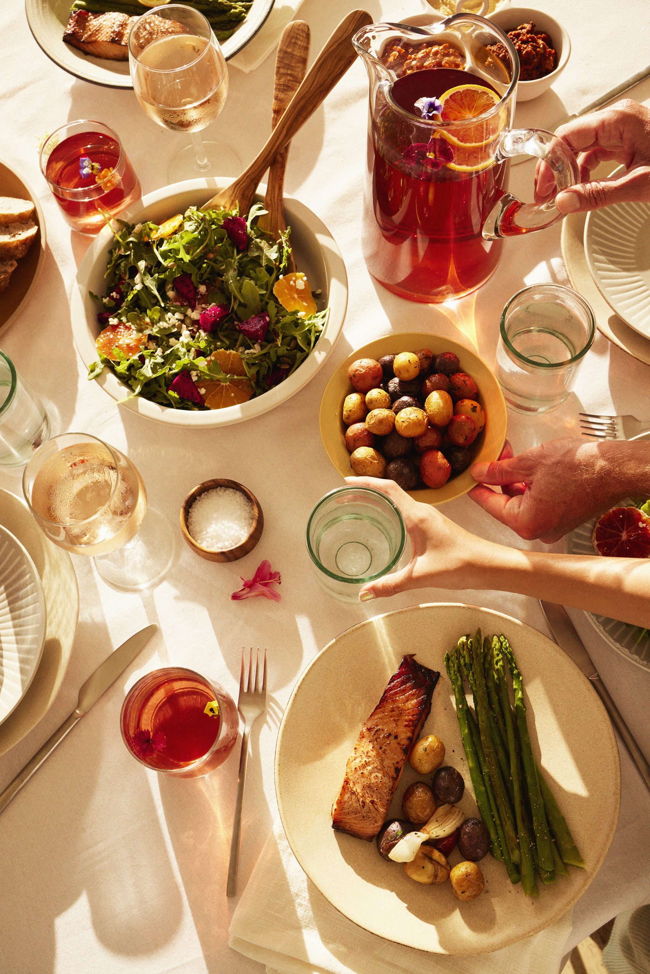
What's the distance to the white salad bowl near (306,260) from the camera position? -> 0.826m.
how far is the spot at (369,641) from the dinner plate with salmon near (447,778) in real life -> 0.123m.
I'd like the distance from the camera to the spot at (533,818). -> 0.684m.
